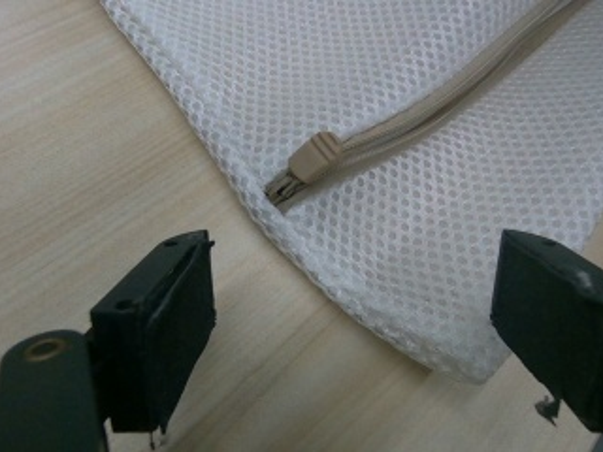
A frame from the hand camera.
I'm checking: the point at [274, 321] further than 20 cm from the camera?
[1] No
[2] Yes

1

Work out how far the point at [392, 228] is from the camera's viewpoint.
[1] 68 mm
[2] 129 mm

2

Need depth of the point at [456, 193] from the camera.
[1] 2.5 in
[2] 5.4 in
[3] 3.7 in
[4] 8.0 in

2

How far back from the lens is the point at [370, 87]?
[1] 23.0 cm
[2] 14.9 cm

2

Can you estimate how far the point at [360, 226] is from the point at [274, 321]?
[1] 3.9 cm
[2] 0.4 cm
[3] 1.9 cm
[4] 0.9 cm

1

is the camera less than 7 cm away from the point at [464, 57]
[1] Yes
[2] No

2

